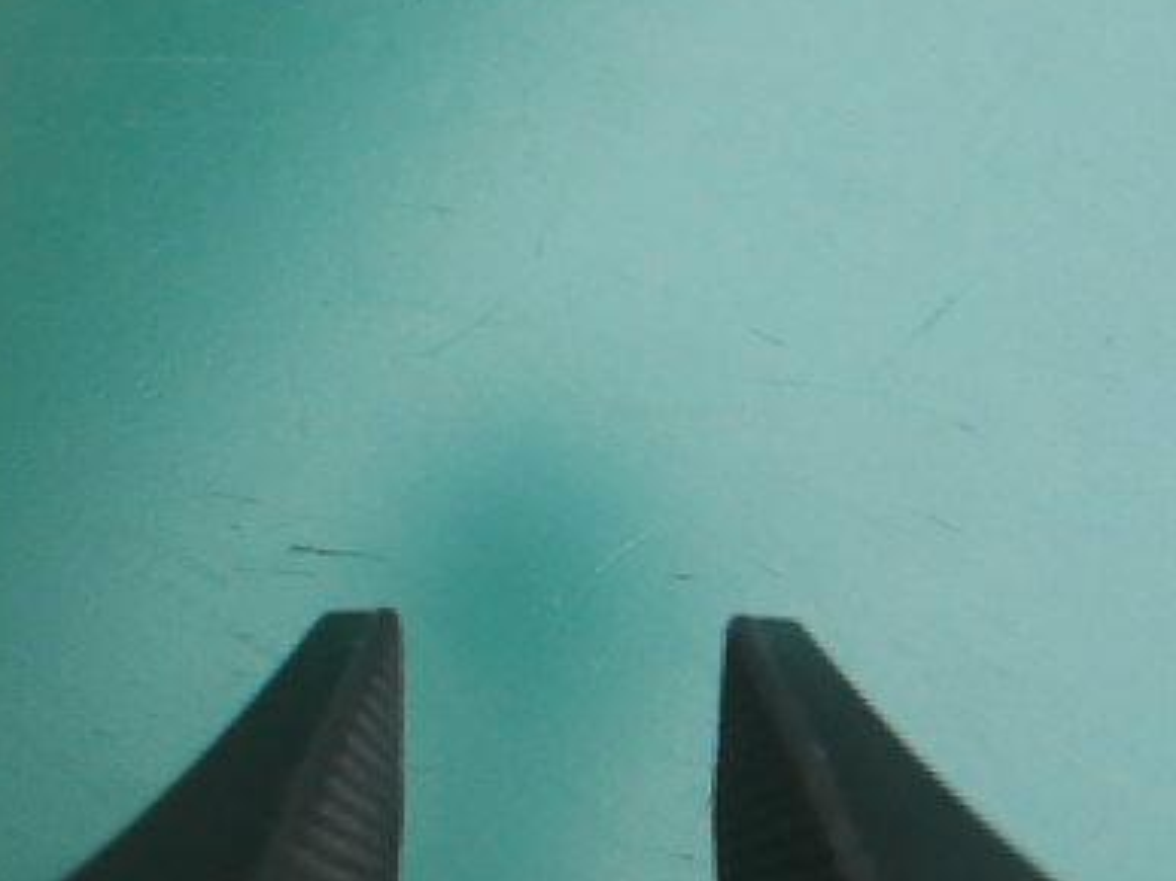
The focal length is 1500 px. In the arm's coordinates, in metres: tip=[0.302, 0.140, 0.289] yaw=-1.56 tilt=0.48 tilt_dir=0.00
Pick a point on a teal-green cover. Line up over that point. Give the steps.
Teal-green cover: pixel (548, 126)
Where the gripper would land: (538, 586)
Offset right in the image ≈ 0.000 m
Offset up in the image ≈ 0.103 m
Image right, in the arm's axes = (cos(yaw), sin(yaw)) = (cos(-1.56), sin(-1.56)) = (0.011, -1.000)
Image up, in the arm's axes = (-sin(yaw), cos(yaw)) = (1.000, 0.011)
Move = offset right × image right + offset up × image up = 0.000 × (0.011, -1.000) + 0.103 × (1.000, 0.011) = (0.103, 0.001) m
New position = tip + move = (0.302, 0.140) + (0.103, 0.001) = (0.405, 0.141) m
Distance to move = √(0.103² + 0.001²) = 0.103 m
Lined up to begin with (within 0.02 m)? 0.103 ≥ 0.02, so no
